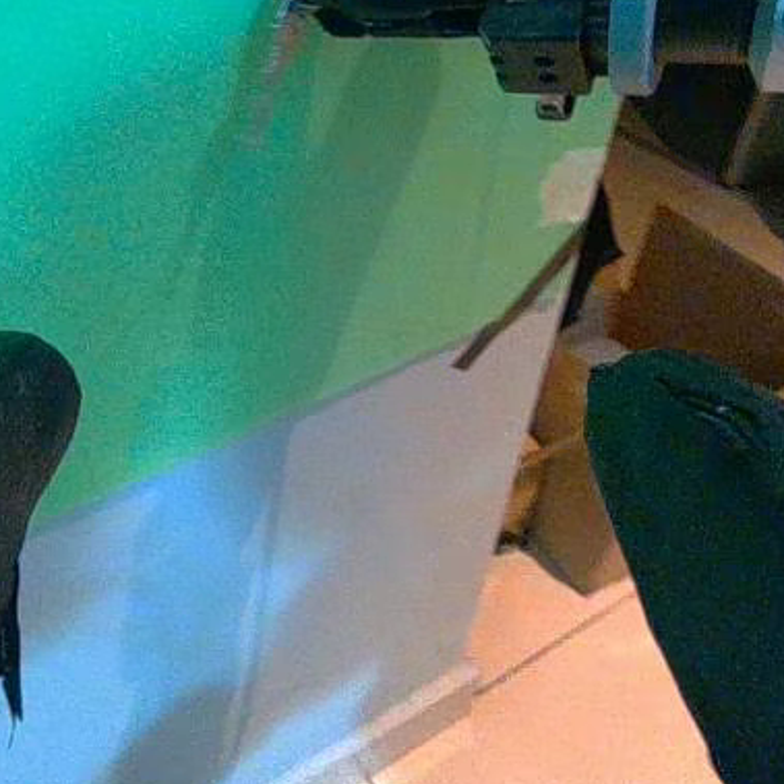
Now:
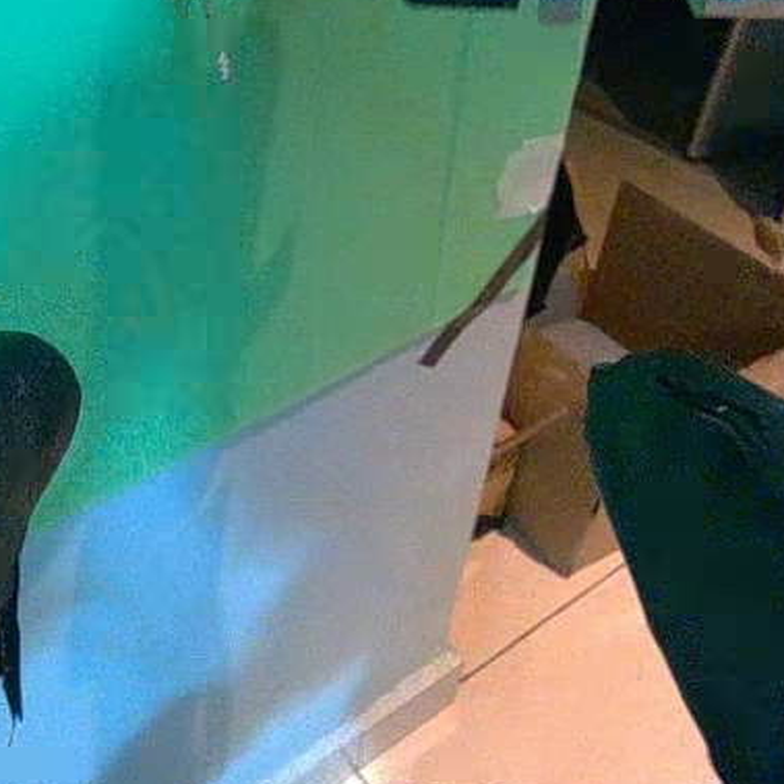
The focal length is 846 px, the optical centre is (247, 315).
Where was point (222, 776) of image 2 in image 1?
[231, 775]
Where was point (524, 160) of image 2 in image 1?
[565, 170]
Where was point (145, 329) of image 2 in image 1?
[186, 320]
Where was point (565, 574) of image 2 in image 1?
[585, 593]
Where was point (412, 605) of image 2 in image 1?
[430, 614]
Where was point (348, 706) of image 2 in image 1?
[362, 712]
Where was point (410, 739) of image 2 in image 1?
[421, 750]
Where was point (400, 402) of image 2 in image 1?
[429, 407]
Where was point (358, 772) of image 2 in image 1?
[370, 779]
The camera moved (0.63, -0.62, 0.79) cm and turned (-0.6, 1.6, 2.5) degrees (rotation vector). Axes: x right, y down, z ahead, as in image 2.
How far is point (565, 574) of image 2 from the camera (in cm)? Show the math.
Same point in image 1: (585, 593)
Lens distortion: small
Corrected for the turn = (585, 593) rotated by (0.6, -1.6, -2.5) degrees = (568, 566)
Shift in y = 566 - 574 = -8 px, too small to triangulate
Depth by eye ≈ 93.1 cm
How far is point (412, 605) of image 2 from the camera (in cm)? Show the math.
Same point in image 1: (430, 614)
Lens distortion: small
Corrected for the turn = (430, 614) rotated by (0.6, -1.6, -2.5) degrees = (417, 595)
Shift in y = 595 - 605 = -10 px
Pixels from centre = 595 - 315 = 280 px
Depth = (focal length · move down - pixels from centre · move ahead) / shift = (846 · (-0.62) - 280 · 0.79) / (-10) = (-524.52 - 221.2) / (-10) = -745.72 / (-10) = 74.6 cm
